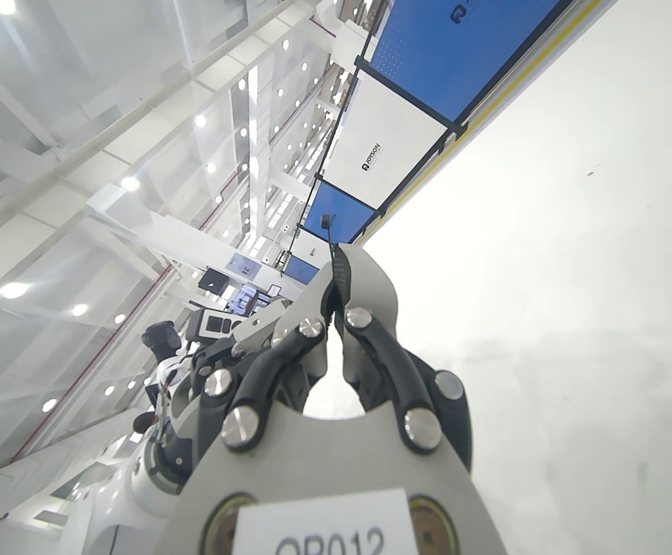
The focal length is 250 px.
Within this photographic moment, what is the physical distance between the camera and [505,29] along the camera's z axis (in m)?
1.496

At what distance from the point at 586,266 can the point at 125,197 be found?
495.2 cm

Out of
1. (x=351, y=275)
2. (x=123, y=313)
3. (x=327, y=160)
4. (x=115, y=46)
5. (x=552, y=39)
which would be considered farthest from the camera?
(x=123, y=313)

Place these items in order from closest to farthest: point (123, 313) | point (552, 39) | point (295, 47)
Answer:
point (552, 39) < point (123, 313) < point (295, 47)

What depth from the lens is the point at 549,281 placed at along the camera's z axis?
16.4 cm

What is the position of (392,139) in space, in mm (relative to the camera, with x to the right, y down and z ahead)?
(524, -1239, 2341)

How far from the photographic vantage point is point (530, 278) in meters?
0.178

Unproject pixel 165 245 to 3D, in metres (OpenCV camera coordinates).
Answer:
(-3.046, -0.333, 4.046)

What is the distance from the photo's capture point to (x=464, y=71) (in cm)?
173.7

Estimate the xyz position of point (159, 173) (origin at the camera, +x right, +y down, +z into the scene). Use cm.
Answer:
(-334.4, -167.1, 429.6)

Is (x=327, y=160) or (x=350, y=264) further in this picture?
(x=327, y=160)

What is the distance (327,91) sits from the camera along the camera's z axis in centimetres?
621.2

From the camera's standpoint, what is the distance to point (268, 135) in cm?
578.6

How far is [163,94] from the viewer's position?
389.3 centimetres

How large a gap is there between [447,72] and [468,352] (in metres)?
2.298

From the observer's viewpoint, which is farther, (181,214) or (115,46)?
(181,214)

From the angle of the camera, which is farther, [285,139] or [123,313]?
[285,139]

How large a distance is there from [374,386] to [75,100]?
17.481 ft

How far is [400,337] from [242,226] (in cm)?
672.1

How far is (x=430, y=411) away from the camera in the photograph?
0.060 m

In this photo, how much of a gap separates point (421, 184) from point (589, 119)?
2359mm

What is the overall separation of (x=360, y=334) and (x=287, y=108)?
739.7 centimetres

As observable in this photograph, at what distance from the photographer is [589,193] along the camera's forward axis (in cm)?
16.7
